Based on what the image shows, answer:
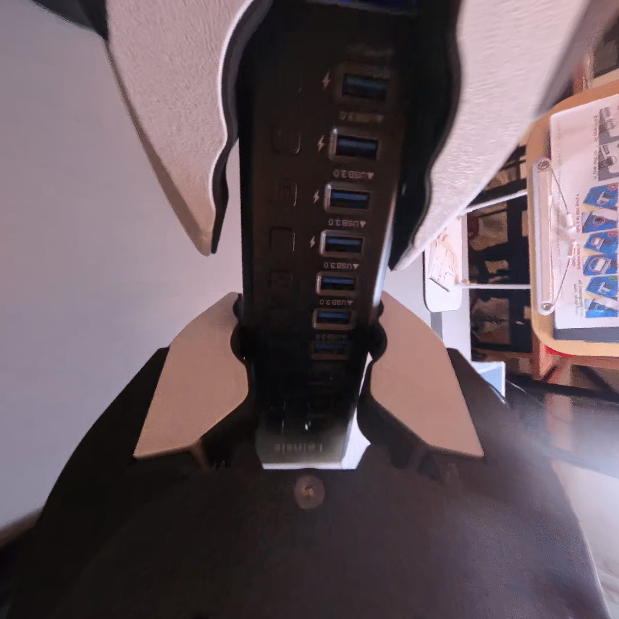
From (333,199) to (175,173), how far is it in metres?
0.044

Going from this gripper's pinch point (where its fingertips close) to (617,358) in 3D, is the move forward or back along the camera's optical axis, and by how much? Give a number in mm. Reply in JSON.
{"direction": "forward", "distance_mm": 1668}

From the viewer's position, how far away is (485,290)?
2.156 meters

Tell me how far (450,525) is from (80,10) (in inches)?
11.74

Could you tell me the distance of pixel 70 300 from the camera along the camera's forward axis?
0.534 ft

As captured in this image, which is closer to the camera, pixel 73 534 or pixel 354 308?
pixel 73 534

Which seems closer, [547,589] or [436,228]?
[547,589]

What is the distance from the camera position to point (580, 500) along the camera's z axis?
344.7 centimetres

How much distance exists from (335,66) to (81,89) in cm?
19.8

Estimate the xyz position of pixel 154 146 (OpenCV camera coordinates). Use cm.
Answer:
(-3.8, -4.0, 6.4)

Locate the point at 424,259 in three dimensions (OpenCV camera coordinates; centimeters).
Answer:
(20.1, -8.9, 45.6)

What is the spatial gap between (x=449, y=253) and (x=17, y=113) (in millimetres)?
559

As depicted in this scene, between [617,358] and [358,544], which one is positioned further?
[617,358]

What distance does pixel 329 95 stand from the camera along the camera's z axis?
6.9 cm

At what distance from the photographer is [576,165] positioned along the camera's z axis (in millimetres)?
330

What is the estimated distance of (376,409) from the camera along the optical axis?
0.070m

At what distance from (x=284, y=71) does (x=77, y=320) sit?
0.185 meters

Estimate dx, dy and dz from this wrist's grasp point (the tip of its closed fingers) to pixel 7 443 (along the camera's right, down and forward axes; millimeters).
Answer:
(-169, 84, 1)

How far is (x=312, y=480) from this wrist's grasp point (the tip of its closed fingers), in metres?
0.102

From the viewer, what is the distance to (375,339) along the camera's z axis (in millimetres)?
102

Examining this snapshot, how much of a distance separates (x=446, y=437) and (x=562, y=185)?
17.72 inches

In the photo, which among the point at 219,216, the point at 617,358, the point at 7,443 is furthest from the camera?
the point at 617,358

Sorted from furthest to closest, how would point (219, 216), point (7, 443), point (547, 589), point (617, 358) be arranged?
point (617, 358) > point (7, 443) > point (219, 216) > point (547, 589)

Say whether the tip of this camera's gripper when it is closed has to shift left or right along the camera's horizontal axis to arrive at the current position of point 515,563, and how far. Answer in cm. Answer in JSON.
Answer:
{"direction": "right", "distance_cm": 3.3}

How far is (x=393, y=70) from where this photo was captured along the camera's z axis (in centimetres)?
6.8

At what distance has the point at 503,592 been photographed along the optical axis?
39 mm

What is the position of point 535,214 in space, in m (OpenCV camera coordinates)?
(0.315, -0.132, 0.361)
